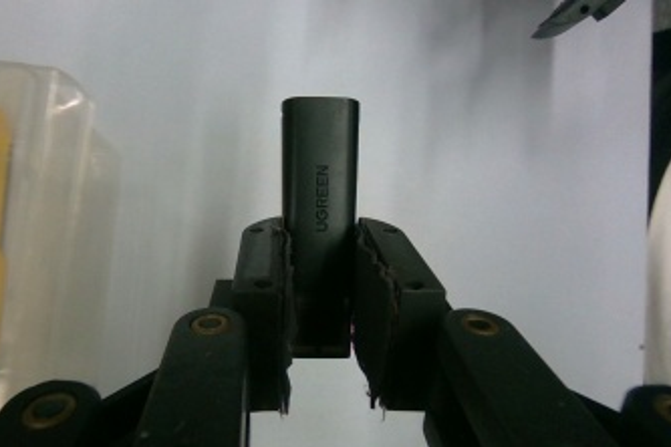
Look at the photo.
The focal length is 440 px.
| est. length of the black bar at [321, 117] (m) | 0.05 |
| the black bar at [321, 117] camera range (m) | 0.09 |
